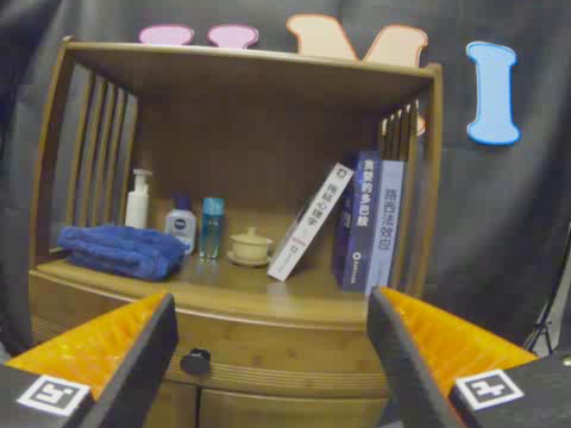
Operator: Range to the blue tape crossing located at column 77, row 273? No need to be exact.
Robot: Not found.
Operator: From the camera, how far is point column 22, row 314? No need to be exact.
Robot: 87cm.
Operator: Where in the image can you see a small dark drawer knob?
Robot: column 196, row 359
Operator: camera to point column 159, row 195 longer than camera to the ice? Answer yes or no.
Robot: Can't see any ice.
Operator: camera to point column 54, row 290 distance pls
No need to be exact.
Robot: 49cm.
